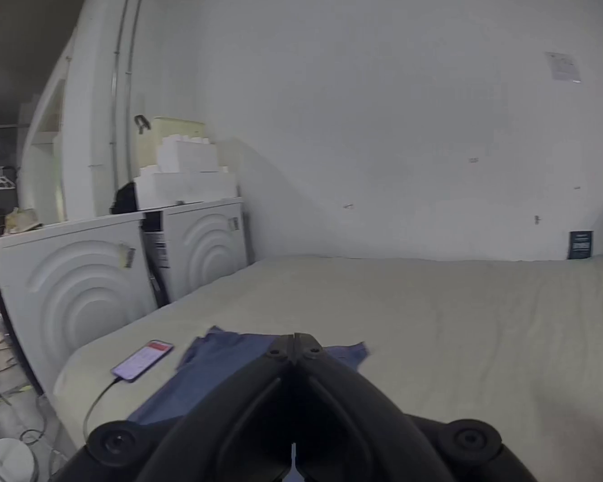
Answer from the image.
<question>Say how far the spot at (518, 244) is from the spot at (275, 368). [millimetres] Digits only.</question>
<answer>1385</answer>
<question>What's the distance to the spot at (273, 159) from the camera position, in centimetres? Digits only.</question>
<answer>144.0</answer>
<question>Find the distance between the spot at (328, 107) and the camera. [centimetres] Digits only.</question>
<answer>124.1</answer>
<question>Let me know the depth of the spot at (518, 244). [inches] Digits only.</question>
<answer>38.1</answer>
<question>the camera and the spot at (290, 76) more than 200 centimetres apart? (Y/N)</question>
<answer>N</answer>
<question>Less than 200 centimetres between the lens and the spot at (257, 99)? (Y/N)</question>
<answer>Y</answer>
